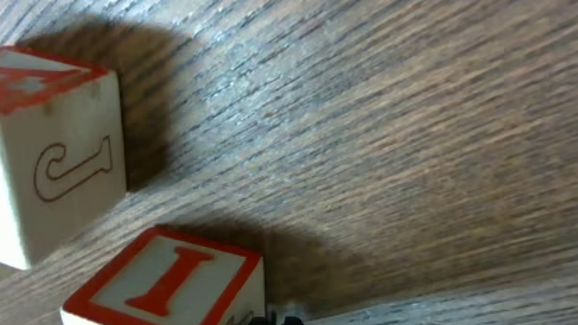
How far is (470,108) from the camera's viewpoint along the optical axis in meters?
0.07

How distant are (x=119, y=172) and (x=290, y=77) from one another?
4.5 cm

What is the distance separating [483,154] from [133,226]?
8.0 centimetres

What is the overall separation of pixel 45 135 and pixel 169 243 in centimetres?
3.5

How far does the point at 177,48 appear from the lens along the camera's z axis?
0.08m

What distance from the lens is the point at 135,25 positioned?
0.09 meters

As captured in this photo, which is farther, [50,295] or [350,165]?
[50,295]

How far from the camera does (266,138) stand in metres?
0.09

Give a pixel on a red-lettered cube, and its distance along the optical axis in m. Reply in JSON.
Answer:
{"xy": [163, 320], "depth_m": 0.079}

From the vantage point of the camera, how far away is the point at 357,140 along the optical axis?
0.08 meters

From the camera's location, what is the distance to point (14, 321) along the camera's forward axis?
15.4 centimetres

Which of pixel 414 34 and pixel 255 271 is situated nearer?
pixel 414 34

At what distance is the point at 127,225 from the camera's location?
110 millimetres

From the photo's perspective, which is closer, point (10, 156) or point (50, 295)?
point (10, 156)

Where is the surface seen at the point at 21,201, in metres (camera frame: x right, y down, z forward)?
(-0.045, 0.007, 0.074)

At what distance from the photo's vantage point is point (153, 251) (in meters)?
0.10

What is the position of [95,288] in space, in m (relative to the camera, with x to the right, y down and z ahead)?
(-0.037, 0.024, 0.085)
